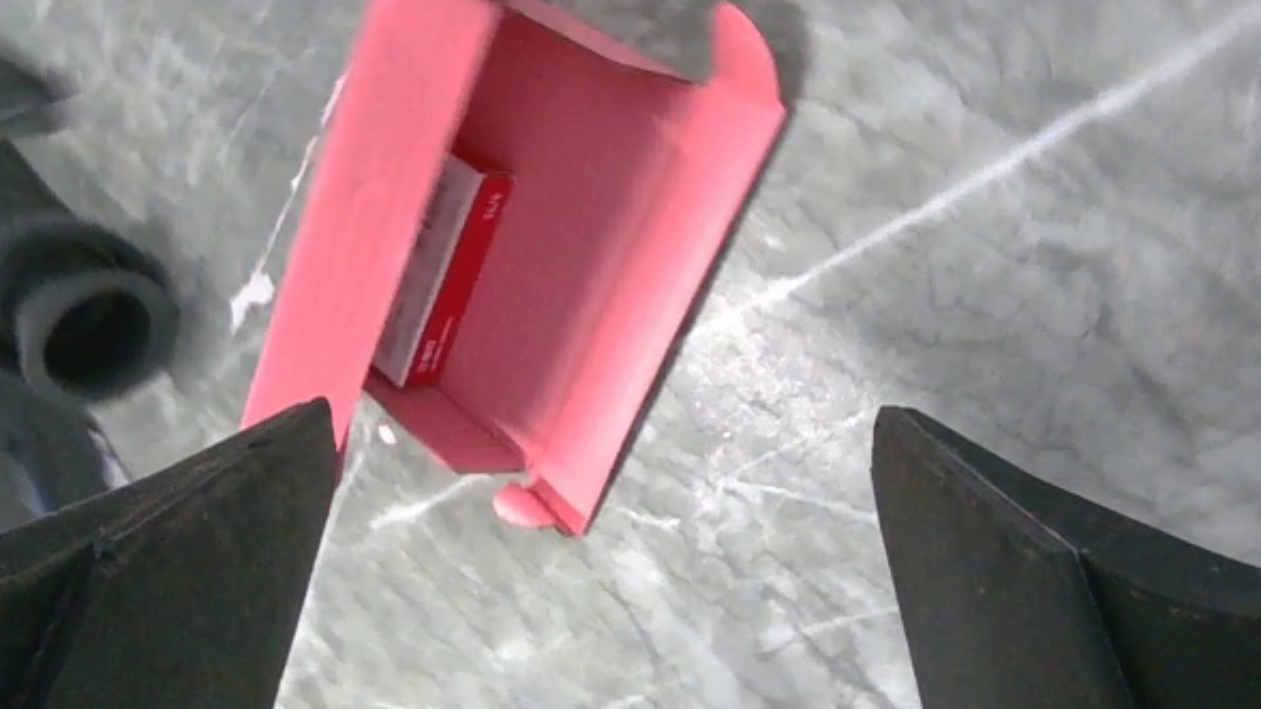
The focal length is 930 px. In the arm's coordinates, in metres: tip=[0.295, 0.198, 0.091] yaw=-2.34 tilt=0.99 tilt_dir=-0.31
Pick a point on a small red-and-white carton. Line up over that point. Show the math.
Small red-and-white carton: at (442, 275)
Where the gripper would land: (808, 383)
Offset right in the picture ~ -0.106 m
Offset up in the picture ~ 0.026 m
Picture right, in the arm's axes = (cos(yaw), sin(yaw)) = (cos(-2.34), sin(-2.34)) = (-0.696, -0.718)
Picture up, in the arm's axes = (-sin(yaw), cos(yaw)) = (0.718, -0.696)
Move = offset right * picture right + offset up * picture up = -0.106 * (-0.696, -0.718) + 0.026 * (0.718, -0.696) = (0.092, 0.058) m
Target = tip + move = (0.295, 0.198) + (0.092, 0.058) = (0.387, 0.256) m
Distance to move = sqrt(0.092**2 + 0.058**2) = 0.109 m
Lined up before moving (within 0.02 m)? 0.109 >= 0.02, so no
